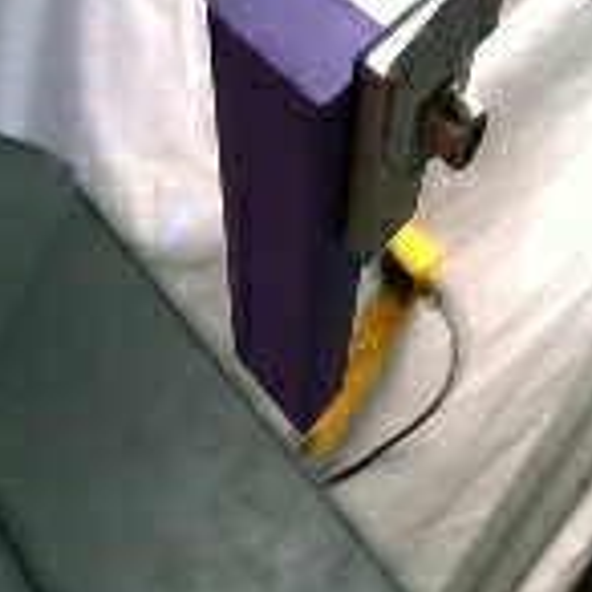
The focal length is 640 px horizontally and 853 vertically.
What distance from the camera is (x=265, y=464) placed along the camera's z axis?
21.42 inches

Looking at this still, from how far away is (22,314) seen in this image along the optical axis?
57.9 centimetres

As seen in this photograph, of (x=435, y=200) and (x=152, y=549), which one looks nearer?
(x=152, y=549)

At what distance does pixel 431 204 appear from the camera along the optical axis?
63.2 cm

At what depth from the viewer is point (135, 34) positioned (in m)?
0.730

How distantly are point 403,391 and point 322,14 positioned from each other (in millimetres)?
527

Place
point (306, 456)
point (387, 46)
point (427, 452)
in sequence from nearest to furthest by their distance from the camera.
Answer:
point (387, 46)
point (427, 452)
point (306, 456)

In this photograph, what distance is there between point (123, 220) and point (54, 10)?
0.790 ft

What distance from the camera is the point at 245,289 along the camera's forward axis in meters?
0.163

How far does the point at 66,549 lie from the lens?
0.489 m

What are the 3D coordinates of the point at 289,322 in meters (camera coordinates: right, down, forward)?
(-0.002, 0.005, 0.154)

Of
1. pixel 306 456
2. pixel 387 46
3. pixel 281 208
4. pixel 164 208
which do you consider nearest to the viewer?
pixel 387 46

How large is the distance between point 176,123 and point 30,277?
8.10 inches

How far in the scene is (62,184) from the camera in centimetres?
63.9

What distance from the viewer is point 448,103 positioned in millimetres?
108

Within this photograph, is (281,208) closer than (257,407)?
Yes

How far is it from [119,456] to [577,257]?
1.394ft

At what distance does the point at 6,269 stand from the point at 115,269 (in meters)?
0.100

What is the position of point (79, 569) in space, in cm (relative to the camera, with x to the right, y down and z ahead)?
(-16.7, 15.8, 48.3)

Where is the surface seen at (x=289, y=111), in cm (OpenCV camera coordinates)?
(-0.1, -2.5, 11.5)

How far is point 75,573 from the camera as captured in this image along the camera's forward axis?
0.482 m

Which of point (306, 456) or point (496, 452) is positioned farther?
point (306, 456)

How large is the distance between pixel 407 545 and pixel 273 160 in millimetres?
531
